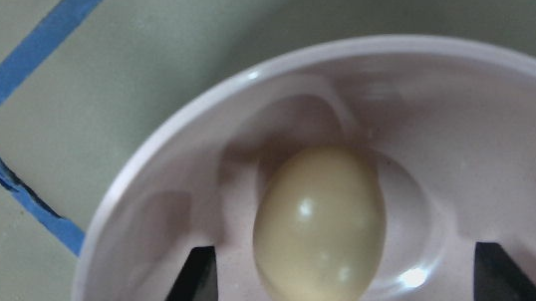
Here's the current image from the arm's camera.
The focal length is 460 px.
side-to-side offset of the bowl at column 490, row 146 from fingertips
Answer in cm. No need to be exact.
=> right 5 cm
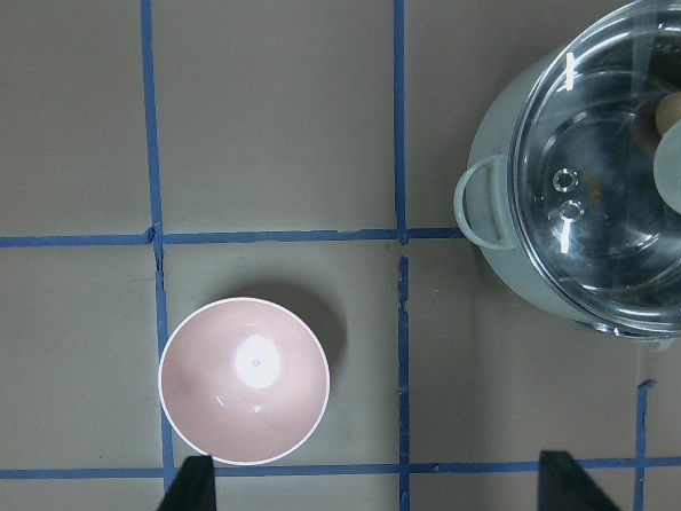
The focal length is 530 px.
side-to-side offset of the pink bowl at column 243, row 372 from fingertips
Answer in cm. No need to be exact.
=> left 10 cm
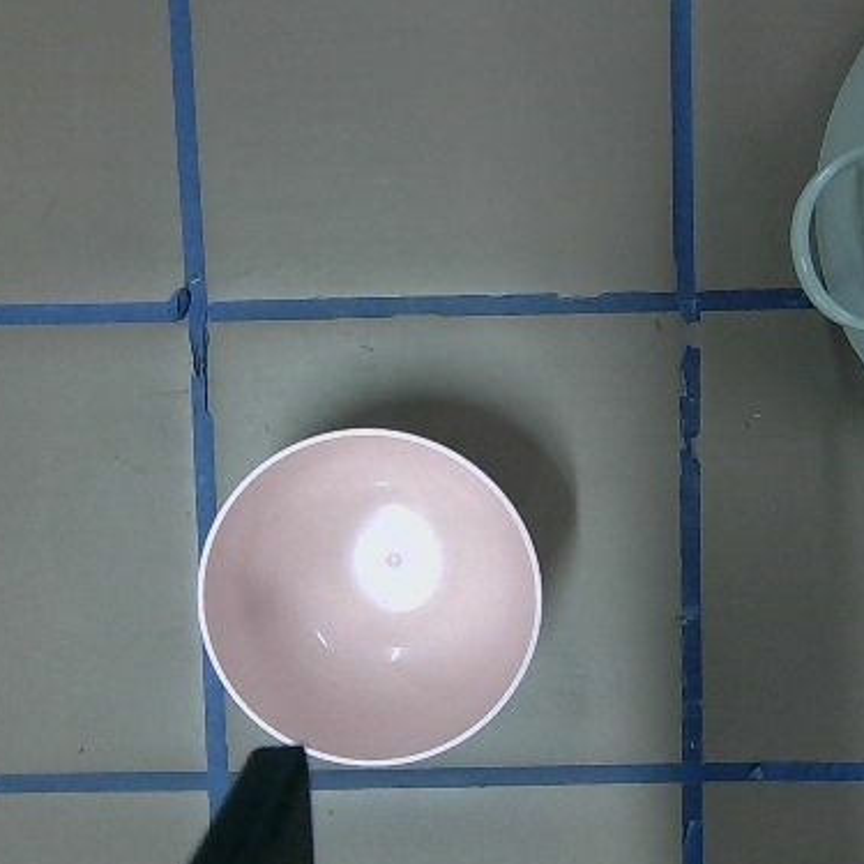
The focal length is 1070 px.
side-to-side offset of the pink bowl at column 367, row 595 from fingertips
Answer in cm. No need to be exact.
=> left 10 cm
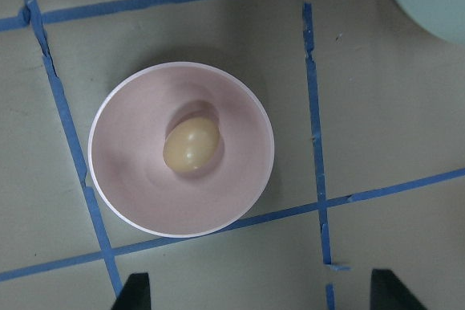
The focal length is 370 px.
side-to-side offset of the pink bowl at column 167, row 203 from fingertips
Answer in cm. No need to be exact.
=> left 7 cm
